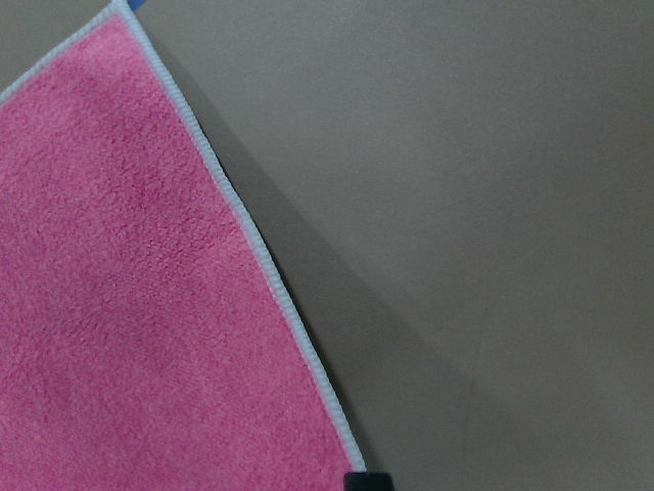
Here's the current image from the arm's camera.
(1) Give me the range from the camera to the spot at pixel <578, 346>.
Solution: 18.0 centimeters
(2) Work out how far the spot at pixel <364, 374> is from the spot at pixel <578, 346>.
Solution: 8.4 centimeters
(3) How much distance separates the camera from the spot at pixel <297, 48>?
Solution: 20.4 centimeters
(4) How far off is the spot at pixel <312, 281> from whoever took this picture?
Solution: 20.2 centimeters
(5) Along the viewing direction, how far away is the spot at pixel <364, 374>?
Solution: 19.7 centimeters
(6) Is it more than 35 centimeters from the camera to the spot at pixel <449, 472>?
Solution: no
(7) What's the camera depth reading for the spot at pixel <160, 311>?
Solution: 21.6 centimeters
